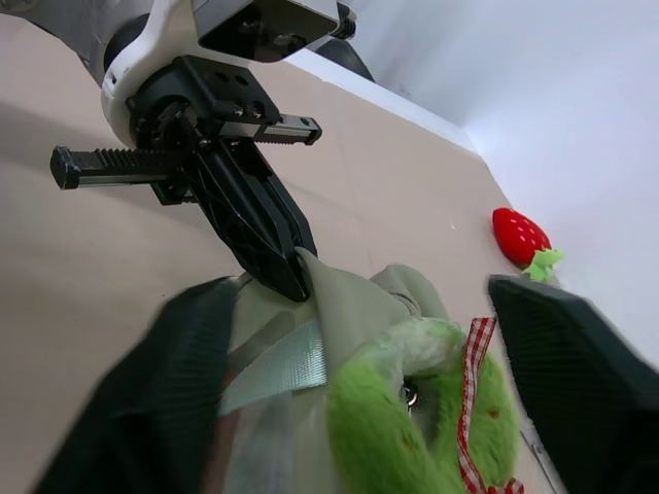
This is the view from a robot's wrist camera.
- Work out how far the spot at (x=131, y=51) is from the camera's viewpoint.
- 14.9 cm
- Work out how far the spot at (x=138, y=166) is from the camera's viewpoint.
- 14.7 cm
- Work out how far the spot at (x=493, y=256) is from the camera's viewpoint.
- 57.8 cm
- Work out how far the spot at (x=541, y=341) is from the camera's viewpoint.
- 7.9 cm
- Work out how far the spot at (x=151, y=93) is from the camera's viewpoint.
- 15.3 cm
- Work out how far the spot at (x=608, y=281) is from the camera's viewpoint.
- 57.9 cm
